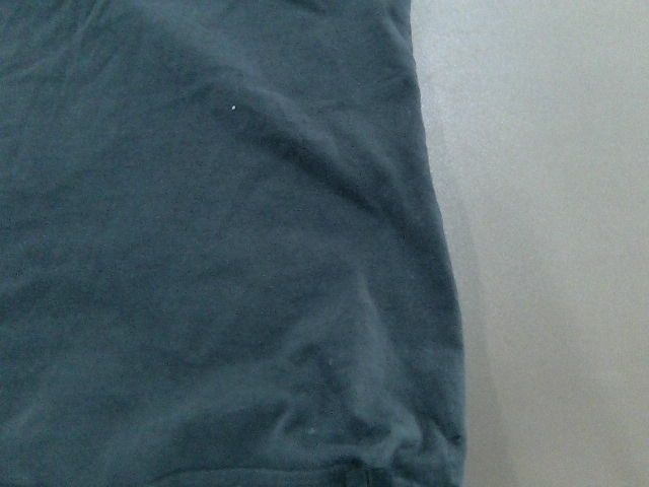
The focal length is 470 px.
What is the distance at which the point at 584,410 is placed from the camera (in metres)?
0.183

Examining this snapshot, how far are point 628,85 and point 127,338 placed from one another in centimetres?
27.6

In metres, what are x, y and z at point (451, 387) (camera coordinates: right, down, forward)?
(0.049, 0.056, 0.182)

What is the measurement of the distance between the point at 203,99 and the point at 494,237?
0.162 m

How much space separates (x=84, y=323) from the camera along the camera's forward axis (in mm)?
202

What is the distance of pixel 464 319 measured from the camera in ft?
0.653

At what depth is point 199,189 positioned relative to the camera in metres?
0.227

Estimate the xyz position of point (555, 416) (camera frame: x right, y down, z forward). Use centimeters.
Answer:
(8.9, 6.8, 18.2)

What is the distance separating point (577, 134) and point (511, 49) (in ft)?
0.205

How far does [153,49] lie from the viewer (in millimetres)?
262

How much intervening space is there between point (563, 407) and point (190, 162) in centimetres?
19.7

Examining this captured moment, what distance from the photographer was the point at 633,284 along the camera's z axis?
0.662 ft

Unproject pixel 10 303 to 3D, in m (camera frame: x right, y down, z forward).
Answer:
(-0.139, 0.027, 0.206)

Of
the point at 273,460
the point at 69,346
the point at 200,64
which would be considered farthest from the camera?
the point at 200,64

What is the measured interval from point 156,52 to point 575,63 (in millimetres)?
229

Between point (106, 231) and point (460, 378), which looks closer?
point (460, 378)

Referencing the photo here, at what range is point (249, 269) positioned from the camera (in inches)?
8.21

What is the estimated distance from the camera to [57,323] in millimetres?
202

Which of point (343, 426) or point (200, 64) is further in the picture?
point (200, 64)

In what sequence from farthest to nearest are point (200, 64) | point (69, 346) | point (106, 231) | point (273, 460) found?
point (200, 64) > point (106, 231) > point (69, 346) > point (273, 460)

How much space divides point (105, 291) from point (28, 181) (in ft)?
0.250

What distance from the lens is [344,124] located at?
236mm
